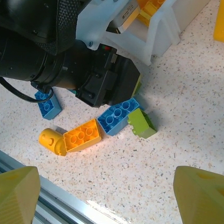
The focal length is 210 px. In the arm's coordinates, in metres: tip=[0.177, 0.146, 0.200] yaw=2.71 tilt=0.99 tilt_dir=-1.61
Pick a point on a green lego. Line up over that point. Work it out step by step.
Green lego: at (142, 123)
Spot straight below the gripper: (187, 184)
Error right in the image ≈ -0.037 m
Error up in the image ≈ 0.074 m
Image right, in the arm's axes = (cos(yaw), sin(yaw)) = (cos(2.71), sin(2.71)) = (-0.908, 0.418)
Image up, in the arm's axes = (-sin(yaw), cos(yaw)) = (-0.418, -0.908)
Move = error right · image right + error up · image up = -0.037 · (-0.908, 0.418) + 0.074 · (-0.418, -0.908) = (0.003, -0.083) m
New position = tip + move = (0.177, 0.146) + (0.003, -0.083) = (0.180, 0.063) m
Distance to move = √(0.003² + (-0.083)²) = 0.083 m
Already lined up (within 0.02 m)? 0.083 ≥ 0.02, so no
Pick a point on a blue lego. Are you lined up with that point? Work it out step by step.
Blue lego: at (118, 116)
Spot straight below the gripper: (187, 184)
Error right in the image ≈ -0.074 m
Error up in the image ≈ 0.092 m
Image right, in the arm's axes = (cos(yaw), sin(yaw)) = (cos(2.71), sin(2.71)) = (-0.908, 0.418)
Image up, in the arm's axes = (-sin(yaw), cos(yaw)) = (-0.418, -0.908)
Move = error right · image right + error up · image up = -0.074 · (-0.908, 0.418) + 0.092 · (-0.418, -0.908) = (0.029, -0.114) m
New position = tip + move = (0.177, 0.146) + (0.029, -0.114) = (0.206, 0.032) m
Distance to move = √(0.029² + (-0.114)²) = 0.118 m
Lined up (within 0.02 m)? 0.118 ≥ 0.02, so no
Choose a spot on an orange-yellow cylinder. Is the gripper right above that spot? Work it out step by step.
Orange-yellow cylinder: at (50, 141)
Spot straight below the gripper: (187, 184)
Error right in the image ≈ -0.195 m
Error up in the image ≈ 0.070 m
Image right, in the arm's axes = (cos(yaw), sin(yaw)) = (cos(2.71), sin(2.71)) = (-0.908, 0.418)
Image up, in the arm's axes = (-sin(yaw), cos(yaw)) = (-0.418, -0.908)
Move = error right · image right + error up · image up = -0.195 · (-0.908, 0.418) + 0.070 · (-0.418, -0.908) = (0.148, -0.145) m
New position = tip + move = (0.177, 0.146) + (0.148, -0.145) = (0.325, 0.001) m
Distance to move = √(0.148² + (-0.145)²) = 0.207 m
Lined up (within 0.02 m)? 0.207 ≥ 0.02, so no
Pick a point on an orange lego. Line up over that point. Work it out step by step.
Orange lego: at (82, 134)
Spot straight below the gripper: (187, 184)
Error right in the image ≈ -0.143 m
Error up in the image ≈ 0.077 m
Image right, in the arm's axes = (cos(yaw), sin(yaw)) = (cos(2.71), sin(2.71)) = (-0.908, 0.418)
Image up, in the arm's axes = (-sin(yaw), cos(yaw)) = (-0.418, -0.908)
Move = error right · image right + error up · image up = -0.143 · (-0.908, 0.418) + 0.077 · (-0.418, -0.908) = (0.098, -0.130) m
New position = tip + move = (0.177, 0.146) + (0.098, -0.130) = (0.275, 0.016) m
Distance to move = √(0.098² + (-0.130)²) = 0.163 m
Already lined up (within 0.02 m)? 0.163 ≥ 0.02, so no
